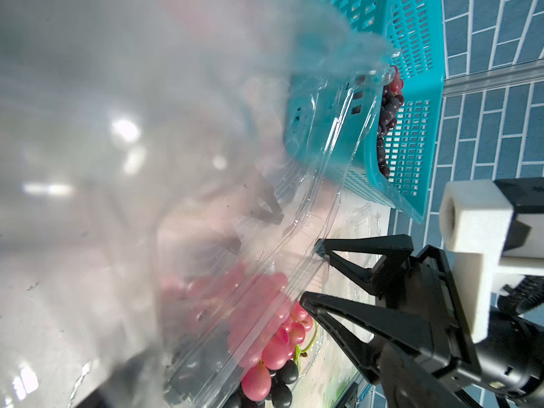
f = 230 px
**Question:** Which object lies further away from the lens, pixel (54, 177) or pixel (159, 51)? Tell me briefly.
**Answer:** pixel (159, 51)

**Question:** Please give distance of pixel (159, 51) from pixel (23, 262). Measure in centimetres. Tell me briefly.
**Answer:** Around 13.6 centimetres.

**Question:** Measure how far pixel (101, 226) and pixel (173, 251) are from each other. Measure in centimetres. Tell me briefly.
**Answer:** About 4.9 centimetres.

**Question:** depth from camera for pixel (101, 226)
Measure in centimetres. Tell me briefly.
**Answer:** Somewhere near 13.3 centimetres.

